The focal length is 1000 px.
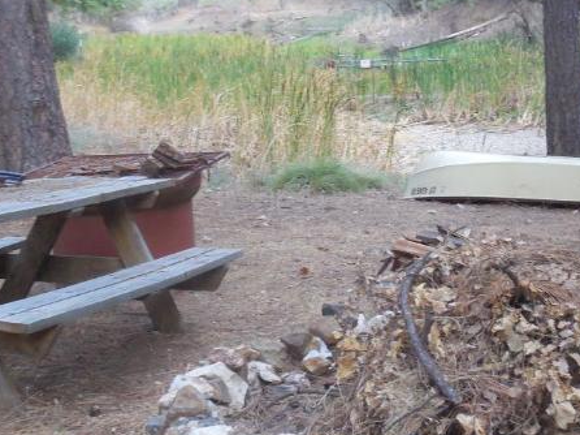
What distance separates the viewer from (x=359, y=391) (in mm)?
3332

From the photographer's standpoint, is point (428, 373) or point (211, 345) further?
point (211, 345)

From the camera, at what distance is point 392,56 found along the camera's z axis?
19060 mm

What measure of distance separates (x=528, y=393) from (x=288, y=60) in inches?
452

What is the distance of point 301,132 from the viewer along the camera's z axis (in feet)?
33.1

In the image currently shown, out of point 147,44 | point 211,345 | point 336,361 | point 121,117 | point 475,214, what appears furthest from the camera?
point 147,44

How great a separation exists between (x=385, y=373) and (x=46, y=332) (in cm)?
127

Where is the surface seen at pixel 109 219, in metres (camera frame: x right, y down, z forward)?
(-0.83, 0.00, 4.79)

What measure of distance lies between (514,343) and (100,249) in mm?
2728

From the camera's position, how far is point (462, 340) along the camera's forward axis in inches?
130

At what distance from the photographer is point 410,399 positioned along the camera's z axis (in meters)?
3.21

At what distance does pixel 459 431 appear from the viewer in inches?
122

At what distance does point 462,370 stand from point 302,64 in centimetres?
1035

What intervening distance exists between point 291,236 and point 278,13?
4935 cm

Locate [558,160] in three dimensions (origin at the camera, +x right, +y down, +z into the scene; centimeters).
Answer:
(208, -44, 758)

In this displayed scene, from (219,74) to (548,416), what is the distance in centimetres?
1035

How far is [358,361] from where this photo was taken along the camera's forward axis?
11.5ft

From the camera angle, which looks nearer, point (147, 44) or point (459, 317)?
point (459, 317)

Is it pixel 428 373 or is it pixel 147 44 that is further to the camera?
pixel 147 44

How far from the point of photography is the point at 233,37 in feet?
74.9

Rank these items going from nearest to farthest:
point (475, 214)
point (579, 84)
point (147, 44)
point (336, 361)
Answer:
point (336, 361), point (475, 214), point (579, 84), point (147, 44)

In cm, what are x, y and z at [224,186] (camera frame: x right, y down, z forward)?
(-58, -28, 922)

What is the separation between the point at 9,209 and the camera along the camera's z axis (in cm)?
386
